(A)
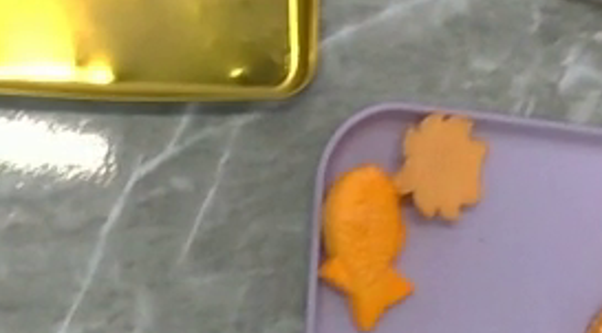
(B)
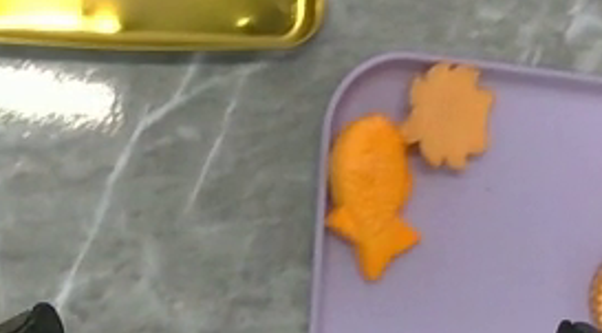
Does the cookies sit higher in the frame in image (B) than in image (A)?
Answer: yes
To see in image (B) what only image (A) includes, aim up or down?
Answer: up
